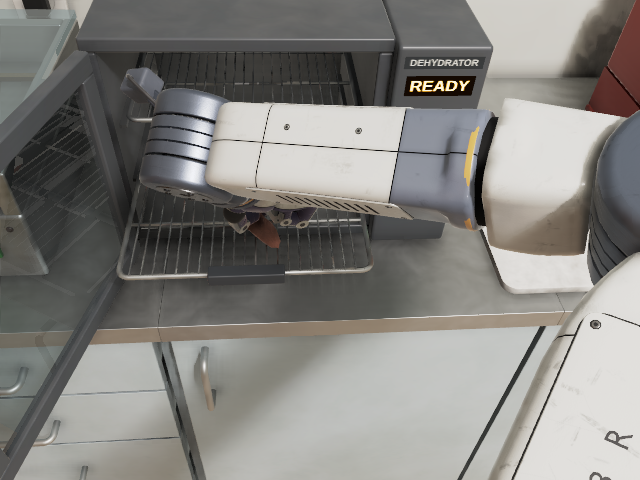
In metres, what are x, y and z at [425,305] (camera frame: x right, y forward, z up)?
(0.132, 0.715, -0.082)

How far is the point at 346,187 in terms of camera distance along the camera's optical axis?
0.339 meters

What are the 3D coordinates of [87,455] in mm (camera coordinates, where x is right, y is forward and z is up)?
(-384, 945, -356)

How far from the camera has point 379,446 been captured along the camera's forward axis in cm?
101.0

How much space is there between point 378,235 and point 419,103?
206 millimetres

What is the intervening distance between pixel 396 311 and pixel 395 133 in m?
0.408

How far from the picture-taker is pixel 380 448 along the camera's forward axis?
1017 mm

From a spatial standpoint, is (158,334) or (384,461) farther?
(384,461)

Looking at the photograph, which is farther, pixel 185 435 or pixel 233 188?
pixel 185 435

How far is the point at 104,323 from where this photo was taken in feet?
2.219

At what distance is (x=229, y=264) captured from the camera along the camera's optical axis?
0.749 metres

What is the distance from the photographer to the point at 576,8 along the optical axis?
3.351ft

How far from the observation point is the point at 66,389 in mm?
794

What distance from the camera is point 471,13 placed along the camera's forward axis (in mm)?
635

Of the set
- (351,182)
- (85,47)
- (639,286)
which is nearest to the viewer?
(639,286)

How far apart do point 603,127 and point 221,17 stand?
439mm

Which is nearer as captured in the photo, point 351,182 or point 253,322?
point 351,182

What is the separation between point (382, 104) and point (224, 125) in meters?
0.300

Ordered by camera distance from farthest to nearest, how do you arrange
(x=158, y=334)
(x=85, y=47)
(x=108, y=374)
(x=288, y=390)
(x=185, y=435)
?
(x=185, y=435) → (x=288, y=390) → (x=108, y=374) → (x=158, y=334) → (x=85, y=47)

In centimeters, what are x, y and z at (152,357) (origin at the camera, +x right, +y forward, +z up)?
(-22.1, 75.4, -15.5)

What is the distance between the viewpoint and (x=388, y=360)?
2.648 feet

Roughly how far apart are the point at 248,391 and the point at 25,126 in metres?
0.503
